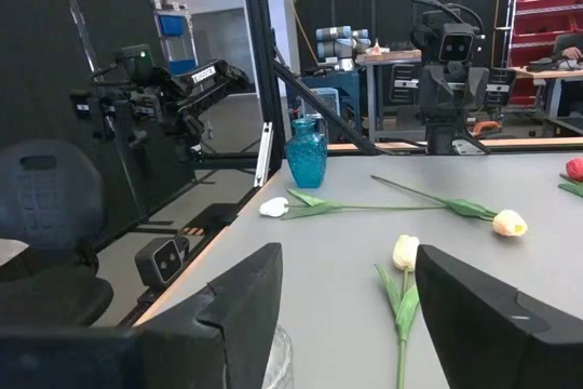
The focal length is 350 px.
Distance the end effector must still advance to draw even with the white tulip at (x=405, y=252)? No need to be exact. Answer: Roughly 10 in.
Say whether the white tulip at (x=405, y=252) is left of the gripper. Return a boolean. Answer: False
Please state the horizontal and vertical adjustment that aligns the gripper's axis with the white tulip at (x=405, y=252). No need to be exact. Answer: 3 in to the right, 6 in down.
